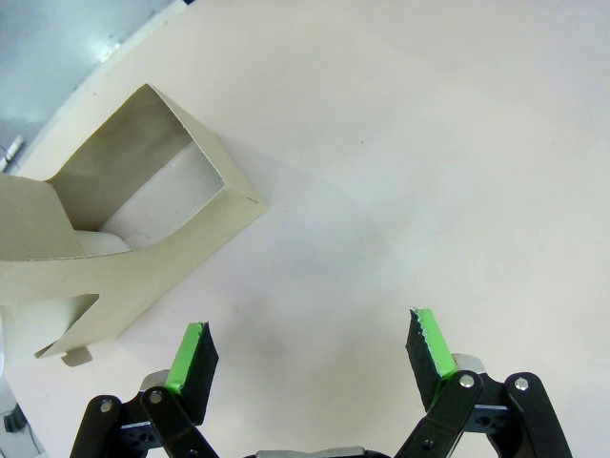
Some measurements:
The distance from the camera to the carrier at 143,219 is 10.3 inches.
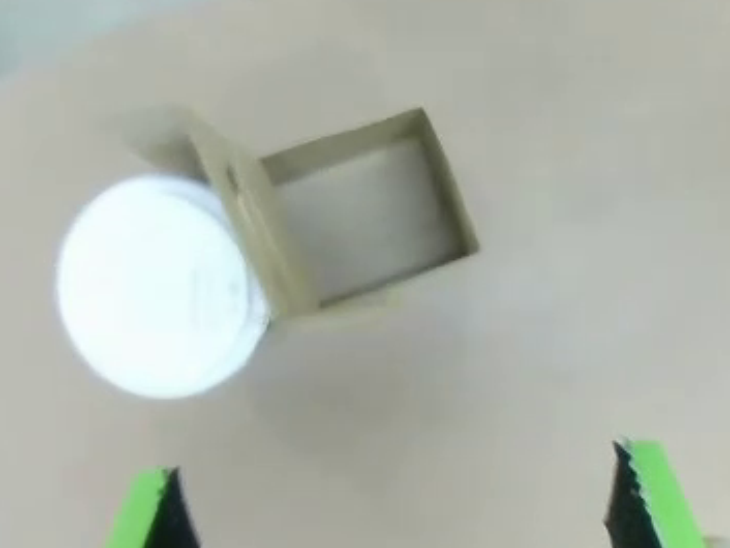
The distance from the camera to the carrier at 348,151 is 18.2 inches.
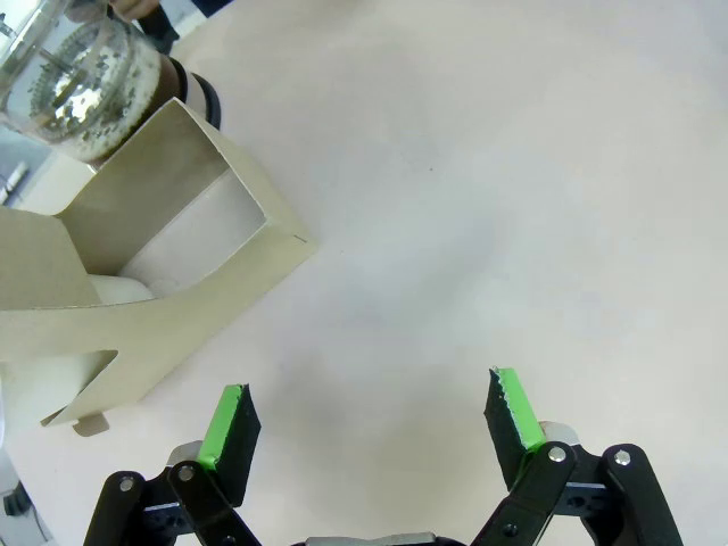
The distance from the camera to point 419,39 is 9.8 inches.
